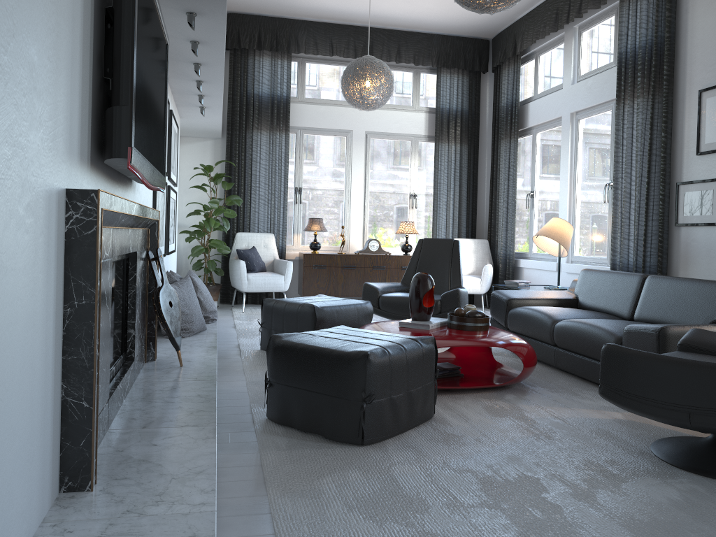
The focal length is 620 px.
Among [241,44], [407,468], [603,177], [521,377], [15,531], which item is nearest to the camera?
[15,531]

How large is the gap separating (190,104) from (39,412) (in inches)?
166

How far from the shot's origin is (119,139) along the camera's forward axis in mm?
1822

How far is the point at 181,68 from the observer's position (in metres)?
4.09

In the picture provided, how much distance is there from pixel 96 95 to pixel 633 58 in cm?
446

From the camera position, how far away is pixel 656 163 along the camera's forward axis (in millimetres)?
4772

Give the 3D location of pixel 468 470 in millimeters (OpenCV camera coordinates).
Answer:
(393, 804, 2198)

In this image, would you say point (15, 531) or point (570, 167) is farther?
point (570, 167)

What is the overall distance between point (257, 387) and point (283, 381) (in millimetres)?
724

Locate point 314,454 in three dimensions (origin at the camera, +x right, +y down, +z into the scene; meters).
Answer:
(-0.16, 0.78, 2.30)

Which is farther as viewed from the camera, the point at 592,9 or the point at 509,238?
the point at 509,238

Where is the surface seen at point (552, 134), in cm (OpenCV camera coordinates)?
(205, -115, 652)

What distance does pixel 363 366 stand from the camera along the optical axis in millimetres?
2389

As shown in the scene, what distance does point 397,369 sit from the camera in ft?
8.28

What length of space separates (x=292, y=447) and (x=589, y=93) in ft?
15.5

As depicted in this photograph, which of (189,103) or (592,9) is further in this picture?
(592,9)

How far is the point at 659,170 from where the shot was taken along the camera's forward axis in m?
4.75

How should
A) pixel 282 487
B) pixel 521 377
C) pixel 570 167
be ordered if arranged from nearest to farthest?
pixel 282 487 → pixel 521 377 → pixel 570 167

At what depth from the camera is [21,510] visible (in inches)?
49.2

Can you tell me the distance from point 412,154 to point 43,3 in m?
6.46

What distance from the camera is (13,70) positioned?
1.14 meters

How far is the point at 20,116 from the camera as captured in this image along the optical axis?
1.18 meters

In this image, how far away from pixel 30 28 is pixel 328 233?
621cm
